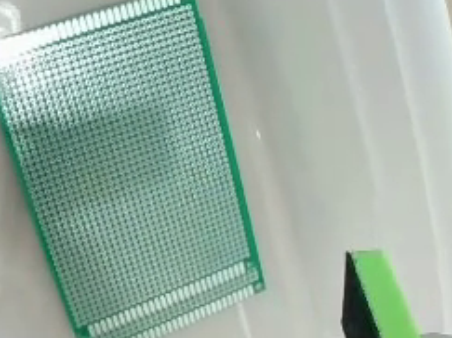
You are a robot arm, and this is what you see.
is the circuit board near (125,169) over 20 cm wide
no

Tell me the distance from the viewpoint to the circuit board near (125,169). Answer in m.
about 0.252 m

